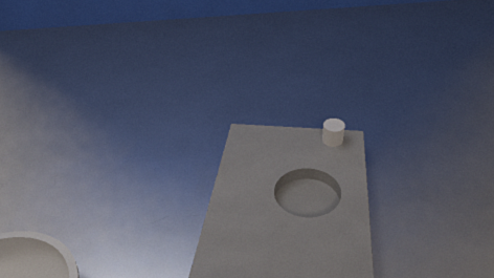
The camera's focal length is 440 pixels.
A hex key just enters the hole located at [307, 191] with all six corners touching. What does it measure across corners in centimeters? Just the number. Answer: 5.3
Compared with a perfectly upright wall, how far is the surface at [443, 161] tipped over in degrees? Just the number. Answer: 90
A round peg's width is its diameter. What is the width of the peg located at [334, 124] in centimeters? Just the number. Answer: 1.8
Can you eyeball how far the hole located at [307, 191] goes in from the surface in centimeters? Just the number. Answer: 1.2
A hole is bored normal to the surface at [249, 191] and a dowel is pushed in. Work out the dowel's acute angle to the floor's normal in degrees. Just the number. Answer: 0
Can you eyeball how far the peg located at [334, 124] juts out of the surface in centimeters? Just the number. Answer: 1.7
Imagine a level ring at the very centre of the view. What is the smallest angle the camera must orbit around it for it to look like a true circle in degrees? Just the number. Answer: 50
